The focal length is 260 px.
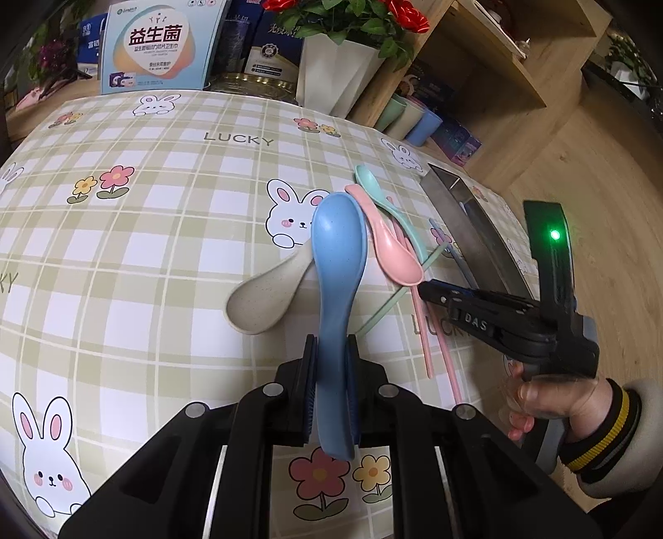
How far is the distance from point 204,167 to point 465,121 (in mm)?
834

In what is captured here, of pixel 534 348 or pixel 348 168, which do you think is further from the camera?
pixel 348 168

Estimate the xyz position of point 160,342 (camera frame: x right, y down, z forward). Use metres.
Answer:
(-0.109, 0.043, 0.135)

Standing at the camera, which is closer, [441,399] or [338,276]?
[338,276]

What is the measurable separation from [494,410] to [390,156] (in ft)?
1.391

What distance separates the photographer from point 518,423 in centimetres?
13.9

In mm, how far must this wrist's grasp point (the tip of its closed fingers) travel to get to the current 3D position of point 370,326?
83

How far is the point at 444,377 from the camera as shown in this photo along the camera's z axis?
20.7 cm

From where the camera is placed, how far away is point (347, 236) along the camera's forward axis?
0.462 feet

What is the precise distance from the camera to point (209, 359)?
0.144m

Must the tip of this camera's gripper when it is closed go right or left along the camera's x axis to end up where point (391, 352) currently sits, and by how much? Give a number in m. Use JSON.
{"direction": "right", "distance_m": 0.051}

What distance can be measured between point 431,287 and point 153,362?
23.8 cm

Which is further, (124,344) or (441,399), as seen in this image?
(441,399)

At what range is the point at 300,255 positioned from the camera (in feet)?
0.660

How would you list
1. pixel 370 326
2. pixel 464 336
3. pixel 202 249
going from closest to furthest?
1. pixel 202 249
2. pixel 370 326
3. pixel 464 336

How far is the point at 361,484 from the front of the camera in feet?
0.431

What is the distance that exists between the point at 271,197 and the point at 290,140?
13.3 centimetres

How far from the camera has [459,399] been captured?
0.199m

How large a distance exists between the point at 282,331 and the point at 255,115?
0.338 metres

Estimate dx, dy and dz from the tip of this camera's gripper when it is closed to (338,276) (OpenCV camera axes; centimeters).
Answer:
(0.5, -3.4, 0.4)

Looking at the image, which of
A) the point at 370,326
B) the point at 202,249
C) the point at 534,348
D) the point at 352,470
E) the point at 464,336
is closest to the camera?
the point at 534,348

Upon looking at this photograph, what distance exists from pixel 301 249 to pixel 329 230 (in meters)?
0.066

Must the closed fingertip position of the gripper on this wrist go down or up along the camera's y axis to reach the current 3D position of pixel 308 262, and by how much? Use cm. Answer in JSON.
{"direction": "up", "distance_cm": 4.5}

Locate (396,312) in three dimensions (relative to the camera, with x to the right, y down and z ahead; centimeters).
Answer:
(6.0, 3.4, 22.5)

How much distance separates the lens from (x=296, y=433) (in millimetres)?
64

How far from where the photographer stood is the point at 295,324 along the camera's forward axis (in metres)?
0.181

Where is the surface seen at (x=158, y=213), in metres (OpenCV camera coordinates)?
(-0.149, -0.054, 0.181)
